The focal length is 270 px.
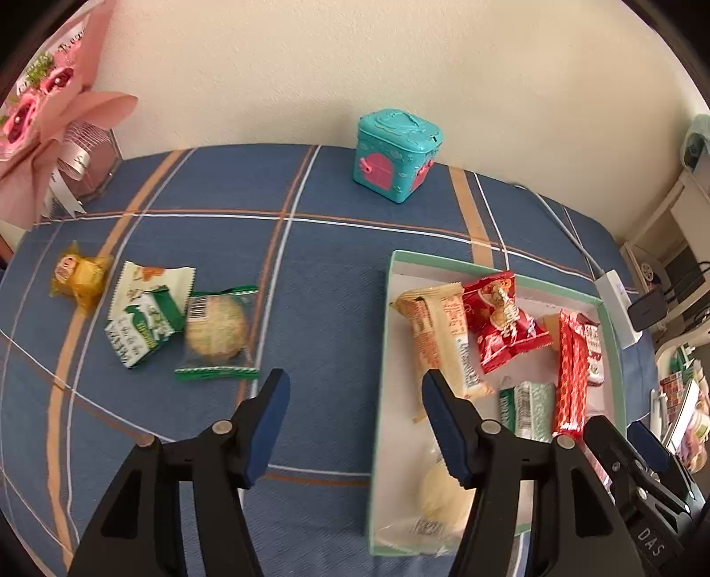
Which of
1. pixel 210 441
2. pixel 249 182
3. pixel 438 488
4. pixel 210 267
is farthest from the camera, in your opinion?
pixel 249 182

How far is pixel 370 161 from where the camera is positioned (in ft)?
0.877

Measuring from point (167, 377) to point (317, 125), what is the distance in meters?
0.351

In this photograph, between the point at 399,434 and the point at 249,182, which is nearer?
the point at 399,434

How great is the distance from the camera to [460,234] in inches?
10.98

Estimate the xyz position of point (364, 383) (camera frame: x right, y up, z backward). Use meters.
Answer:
(0.009, -0.059, -0.200)

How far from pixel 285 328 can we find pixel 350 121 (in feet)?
0.949

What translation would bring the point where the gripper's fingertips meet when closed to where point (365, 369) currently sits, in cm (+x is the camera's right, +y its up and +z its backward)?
(1.0, -1.5, -7.5)

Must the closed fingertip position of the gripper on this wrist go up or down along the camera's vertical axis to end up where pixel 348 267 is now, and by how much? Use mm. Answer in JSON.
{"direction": "up", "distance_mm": 68}

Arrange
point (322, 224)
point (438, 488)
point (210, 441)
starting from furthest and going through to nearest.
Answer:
point (322, 224) > point (438, 488) > point (210, 441)

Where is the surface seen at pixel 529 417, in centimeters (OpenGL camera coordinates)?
(13.8, -8.8, -16.8)

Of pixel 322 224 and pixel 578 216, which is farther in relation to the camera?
pixel 578 216

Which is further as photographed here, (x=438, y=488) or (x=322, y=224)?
(x=322, y=224)

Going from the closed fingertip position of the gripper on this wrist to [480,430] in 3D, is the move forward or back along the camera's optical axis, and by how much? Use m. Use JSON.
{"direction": "back", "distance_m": 0.060}

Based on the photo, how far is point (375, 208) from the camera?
286 mm

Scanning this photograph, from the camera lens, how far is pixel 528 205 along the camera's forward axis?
1.120 feet

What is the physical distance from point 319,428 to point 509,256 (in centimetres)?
26.6

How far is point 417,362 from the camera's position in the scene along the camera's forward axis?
0.191m

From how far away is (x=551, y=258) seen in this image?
291mm

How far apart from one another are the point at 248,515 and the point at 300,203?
0.296 m

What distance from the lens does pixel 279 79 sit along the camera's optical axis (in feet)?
0.829

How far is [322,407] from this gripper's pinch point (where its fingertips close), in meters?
0.075

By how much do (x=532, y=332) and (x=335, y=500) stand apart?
199mm

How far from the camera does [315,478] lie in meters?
0.164

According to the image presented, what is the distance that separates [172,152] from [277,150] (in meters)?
0.193

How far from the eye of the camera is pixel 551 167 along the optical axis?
0.318m

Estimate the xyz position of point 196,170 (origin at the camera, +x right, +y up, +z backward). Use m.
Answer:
(-0.216, 0.185, -0.297)
